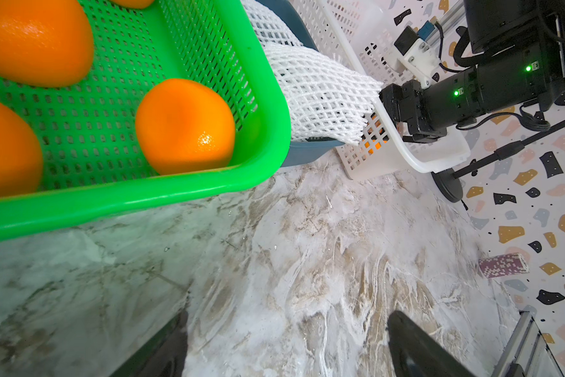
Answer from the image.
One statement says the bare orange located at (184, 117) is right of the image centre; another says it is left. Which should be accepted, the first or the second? the second
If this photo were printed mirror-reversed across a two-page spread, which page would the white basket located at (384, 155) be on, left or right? left
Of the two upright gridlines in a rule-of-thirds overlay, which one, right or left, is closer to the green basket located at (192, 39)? left
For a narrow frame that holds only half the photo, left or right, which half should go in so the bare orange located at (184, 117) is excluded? right
